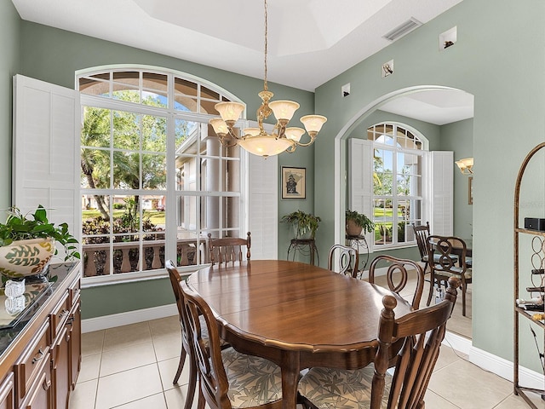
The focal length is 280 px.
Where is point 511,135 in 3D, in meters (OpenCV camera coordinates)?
(1.89, -0.54, 2.25)

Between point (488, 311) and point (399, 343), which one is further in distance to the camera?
point (488, 311)

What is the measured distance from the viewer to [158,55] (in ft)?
11.1

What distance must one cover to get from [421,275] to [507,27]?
2.11 m

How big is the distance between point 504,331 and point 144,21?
424 cm

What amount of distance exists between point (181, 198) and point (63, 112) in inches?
58.9

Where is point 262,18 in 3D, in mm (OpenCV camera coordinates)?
(-109, -2068, 3162)

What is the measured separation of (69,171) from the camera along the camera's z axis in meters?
2.78

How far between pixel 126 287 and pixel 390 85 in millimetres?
3777

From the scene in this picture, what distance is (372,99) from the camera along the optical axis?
347cm

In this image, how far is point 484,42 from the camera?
7.89ft

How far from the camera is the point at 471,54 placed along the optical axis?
8.20ft

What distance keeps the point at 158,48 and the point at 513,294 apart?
4.14m

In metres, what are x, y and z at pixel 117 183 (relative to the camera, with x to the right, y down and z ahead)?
(-1.79, -0.24, 3.29)

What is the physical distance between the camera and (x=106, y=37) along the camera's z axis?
10.1 ft

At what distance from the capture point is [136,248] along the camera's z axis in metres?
3.38

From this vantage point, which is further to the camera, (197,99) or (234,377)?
(197,99)

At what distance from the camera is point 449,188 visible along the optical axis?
19.9 ft

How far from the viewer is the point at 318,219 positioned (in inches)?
170

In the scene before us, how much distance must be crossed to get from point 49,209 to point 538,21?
4154mm

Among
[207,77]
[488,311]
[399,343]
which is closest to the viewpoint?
[399,343]

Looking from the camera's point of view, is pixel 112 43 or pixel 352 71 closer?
pixel 112 43

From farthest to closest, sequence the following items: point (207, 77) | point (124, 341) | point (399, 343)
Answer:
point (207, 77)
point (124, 341)
point (399, 343)
